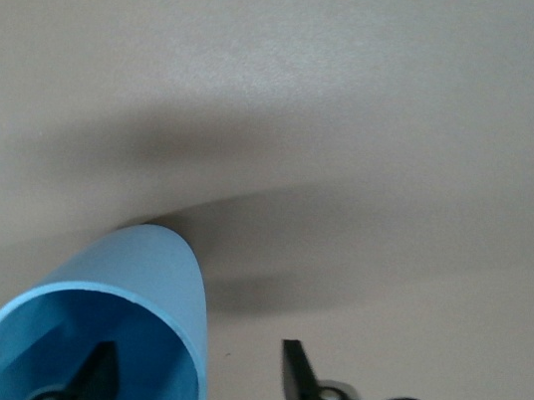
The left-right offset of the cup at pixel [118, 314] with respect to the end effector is 5.1 centimeters to the left.
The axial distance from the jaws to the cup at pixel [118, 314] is 6.0 centimeters.
